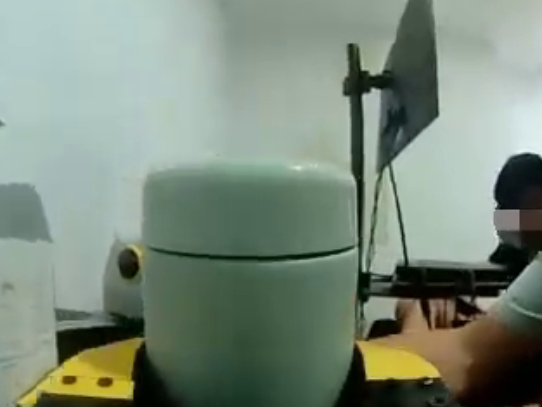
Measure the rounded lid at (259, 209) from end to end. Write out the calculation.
Actual size: about 4.9 cm
Endpoints: (144, 209), (354, 209)
Size in the image = 354 - 144 = 210 px
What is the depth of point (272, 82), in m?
2.41
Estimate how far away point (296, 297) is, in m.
0.07
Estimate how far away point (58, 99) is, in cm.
77.7
